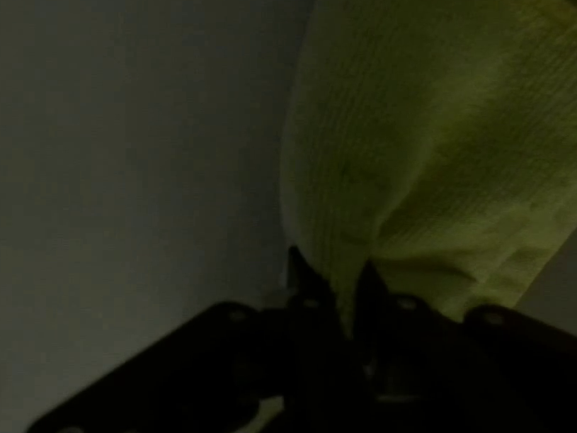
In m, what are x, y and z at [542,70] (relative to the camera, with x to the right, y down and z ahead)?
(0.073, -0.042, 0.159)

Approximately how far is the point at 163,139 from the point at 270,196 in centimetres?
4.1

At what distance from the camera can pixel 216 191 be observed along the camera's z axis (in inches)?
6.79

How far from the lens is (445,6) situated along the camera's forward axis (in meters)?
0.15

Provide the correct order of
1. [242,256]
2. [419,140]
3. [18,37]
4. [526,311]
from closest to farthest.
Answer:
[18,37], [419,140], [242,256], [526,311]

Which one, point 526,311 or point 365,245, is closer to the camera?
point 365,245

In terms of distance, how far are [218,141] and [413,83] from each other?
6.0 cm

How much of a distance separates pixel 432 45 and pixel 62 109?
0.350 ft

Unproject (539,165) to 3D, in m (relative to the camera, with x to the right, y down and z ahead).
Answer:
(0.076, -0.016, 0.167)

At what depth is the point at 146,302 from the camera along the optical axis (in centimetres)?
18.7

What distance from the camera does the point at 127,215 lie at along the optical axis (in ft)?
0.55

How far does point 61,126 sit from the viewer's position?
0.15 metres

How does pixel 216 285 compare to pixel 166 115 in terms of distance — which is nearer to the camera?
pixel 166 115

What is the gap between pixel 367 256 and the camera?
152 mm

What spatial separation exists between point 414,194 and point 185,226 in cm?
7.5

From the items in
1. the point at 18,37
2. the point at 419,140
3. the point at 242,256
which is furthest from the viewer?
the point at 242,256

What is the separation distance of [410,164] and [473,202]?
0.082 ft

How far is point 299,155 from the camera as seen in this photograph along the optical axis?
150mm

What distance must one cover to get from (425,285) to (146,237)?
9.2 cm

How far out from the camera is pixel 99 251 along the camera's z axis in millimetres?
172

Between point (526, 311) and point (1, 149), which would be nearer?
point (1, 149)

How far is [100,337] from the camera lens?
0.19 meters

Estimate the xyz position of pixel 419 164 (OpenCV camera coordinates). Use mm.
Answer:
(38, -15, 157)
